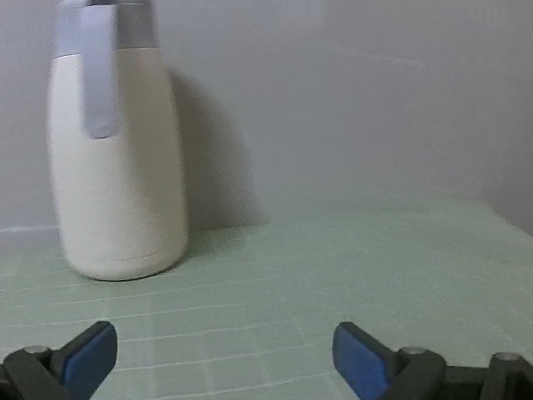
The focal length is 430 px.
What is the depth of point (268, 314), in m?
0.329
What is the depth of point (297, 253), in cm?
43.2
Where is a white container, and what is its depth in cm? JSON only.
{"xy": [106, 179], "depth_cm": 35.4}
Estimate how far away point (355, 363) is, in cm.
11.2
